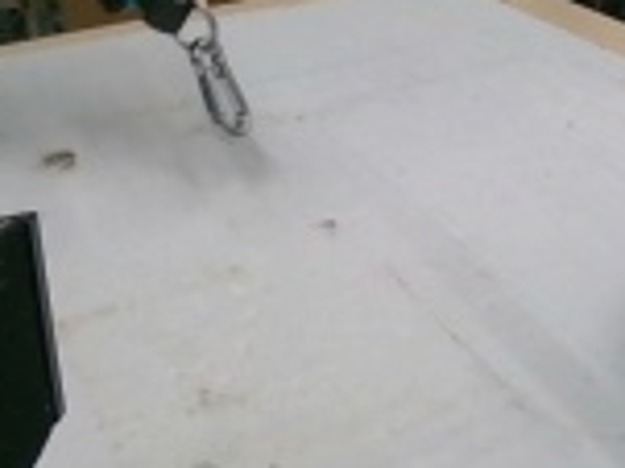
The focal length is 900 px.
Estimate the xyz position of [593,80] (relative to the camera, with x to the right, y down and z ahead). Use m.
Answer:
(0.166, -0.090, 0.515)

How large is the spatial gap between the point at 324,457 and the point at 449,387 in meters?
0.050

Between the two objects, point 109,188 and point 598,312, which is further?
point 109,188

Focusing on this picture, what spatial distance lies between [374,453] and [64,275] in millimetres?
163

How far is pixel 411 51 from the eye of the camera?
22.50 inches

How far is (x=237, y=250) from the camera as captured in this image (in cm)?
38.1

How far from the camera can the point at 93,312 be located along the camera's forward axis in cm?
35.2

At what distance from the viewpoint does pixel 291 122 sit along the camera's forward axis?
1.609 ft

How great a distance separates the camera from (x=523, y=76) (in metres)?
0.530

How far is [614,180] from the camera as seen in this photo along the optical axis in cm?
41.4

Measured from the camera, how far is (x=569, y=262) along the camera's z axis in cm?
35.8

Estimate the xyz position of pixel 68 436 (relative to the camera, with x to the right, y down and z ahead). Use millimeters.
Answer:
(-77, 64, 294)

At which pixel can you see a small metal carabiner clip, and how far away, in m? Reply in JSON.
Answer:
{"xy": [217, 89], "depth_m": 0.424}

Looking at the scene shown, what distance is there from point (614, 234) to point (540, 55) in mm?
213

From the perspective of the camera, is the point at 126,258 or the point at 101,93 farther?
the point at 101,93

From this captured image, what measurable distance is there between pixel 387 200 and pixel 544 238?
0.075 metres

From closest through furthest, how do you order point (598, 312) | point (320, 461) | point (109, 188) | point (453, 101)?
1. point (320, 461)
2. point (598, 312)
3. point (109, 188)
4. point (453, 101)

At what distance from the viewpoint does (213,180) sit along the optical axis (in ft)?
1.440
